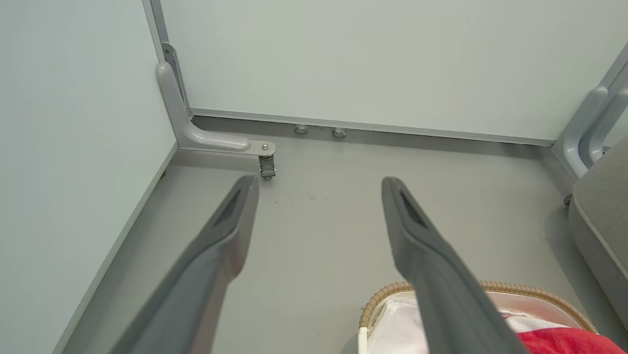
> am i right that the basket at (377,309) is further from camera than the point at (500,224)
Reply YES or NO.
NO
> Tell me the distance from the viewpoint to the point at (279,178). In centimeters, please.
~62.3 cm
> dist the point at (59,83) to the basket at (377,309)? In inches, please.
~16.6 in
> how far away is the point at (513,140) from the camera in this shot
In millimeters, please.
~746 mm
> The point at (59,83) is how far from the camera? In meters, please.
~0.319 m
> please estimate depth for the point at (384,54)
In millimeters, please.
~616 mm
